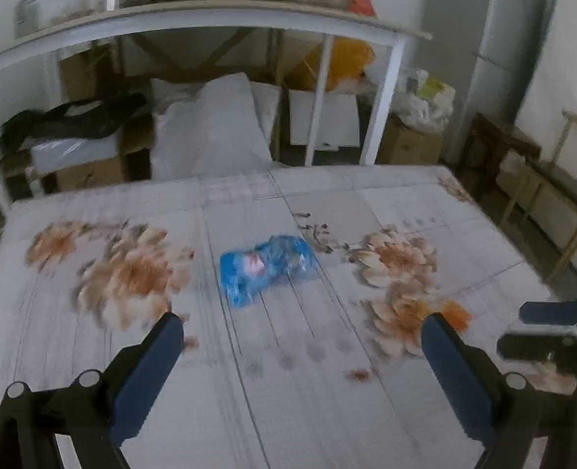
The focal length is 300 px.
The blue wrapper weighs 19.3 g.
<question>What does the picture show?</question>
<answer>A gripper's view of a crumpled blue wrapper and a small orange item on a flower-patterned cloth, with a cluttered storage area behind.</answer>
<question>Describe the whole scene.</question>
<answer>A pale cloth with brownish flowers covers a flat surface, with a crumpled blue wrapper near the middle and a small orange item to the right. Black gripper parts show at the left and right edges. Behind, boxes and bags are piled under a white-framed table, with wooden furniture off to the right.</answer>
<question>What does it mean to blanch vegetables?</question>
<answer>Boil briefly, then cool in ice water.</answer>
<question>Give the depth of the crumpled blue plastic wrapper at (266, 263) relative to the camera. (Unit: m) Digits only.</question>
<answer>0.253</answer>
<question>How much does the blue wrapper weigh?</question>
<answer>The blue wrapper weighs 19.3 g.</answer>
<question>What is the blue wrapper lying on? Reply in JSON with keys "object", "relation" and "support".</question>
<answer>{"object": "blue wrapper", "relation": "on", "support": "white floral cloth"}</answer>
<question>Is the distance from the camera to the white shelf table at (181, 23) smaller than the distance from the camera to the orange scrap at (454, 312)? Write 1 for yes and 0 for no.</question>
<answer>0</answer>
